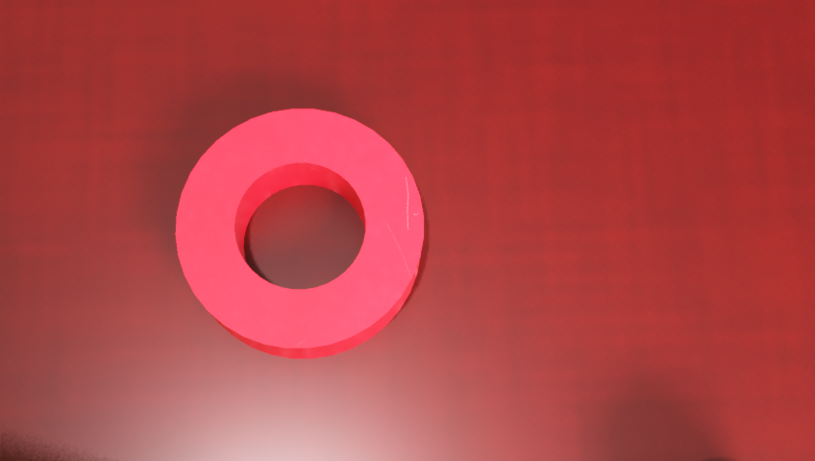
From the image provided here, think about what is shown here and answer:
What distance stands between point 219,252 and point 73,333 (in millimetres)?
47

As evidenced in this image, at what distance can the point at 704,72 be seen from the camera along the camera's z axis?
0.982 ft

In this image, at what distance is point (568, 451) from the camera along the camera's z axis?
0.897ft

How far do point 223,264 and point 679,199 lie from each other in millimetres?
121

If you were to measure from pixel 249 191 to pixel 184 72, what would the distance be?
1.82 inches

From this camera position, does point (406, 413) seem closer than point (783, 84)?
Yes

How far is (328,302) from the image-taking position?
26.2 cm

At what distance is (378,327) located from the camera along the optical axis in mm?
271

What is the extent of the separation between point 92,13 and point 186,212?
0.235 feet

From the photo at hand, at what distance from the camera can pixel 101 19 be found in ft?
0.98

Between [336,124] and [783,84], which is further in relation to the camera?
[783,84]

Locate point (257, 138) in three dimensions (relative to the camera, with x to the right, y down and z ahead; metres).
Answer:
(-0.037, -0.023, 0.271)

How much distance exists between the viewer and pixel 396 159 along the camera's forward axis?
271 mm

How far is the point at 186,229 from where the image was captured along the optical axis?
0.870 ft

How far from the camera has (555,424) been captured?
0.28 metres

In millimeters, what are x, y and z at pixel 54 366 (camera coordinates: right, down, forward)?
(-89, 34, 275)

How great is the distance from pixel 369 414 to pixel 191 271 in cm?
5.7

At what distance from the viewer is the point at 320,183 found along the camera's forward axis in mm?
286

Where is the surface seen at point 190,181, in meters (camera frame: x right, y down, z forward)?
(-0.053, -0.012, 0.268)
